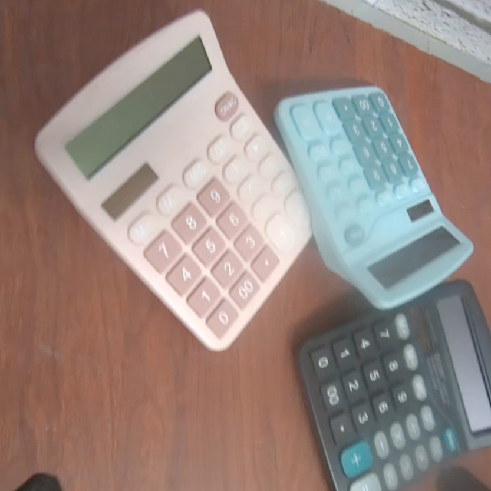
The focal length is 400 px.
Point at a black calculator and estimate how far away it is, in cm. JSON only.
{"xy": [404, 386], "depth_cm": 28.4}
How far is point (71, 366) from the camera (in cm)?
21.4
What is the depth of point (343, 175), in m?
0.278
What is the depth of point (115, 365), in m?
0.224
